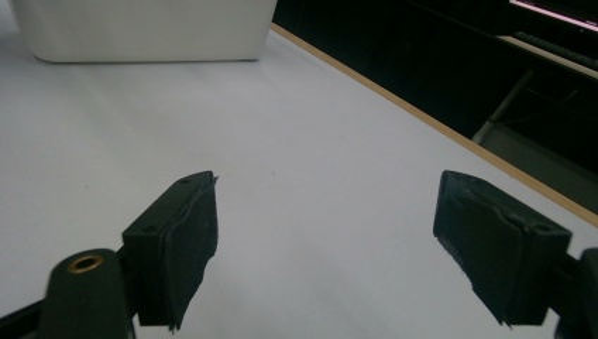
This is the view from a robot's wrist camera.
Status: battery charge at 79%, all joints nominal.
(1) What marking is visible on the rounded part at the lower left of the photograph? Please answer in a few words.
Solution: A brass-coloured ring
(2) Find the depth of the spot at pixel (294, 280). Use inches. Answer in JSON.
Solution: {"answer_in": 7.5}
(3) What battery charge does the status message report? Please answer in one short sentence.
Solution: The reported battery charge is 79%.
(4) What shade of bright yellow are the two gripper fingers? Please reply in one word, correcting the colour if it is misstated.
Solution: Black
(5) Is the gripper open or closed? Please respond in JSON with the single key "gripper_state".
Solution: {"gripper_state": "open"}
